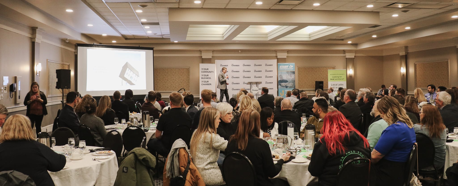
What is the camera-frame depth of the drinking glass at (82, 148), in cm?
325.4
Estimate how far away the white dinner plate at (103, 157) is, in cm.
321.7
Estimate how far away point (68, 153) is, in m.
3.08
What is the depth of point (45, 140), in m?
3.19
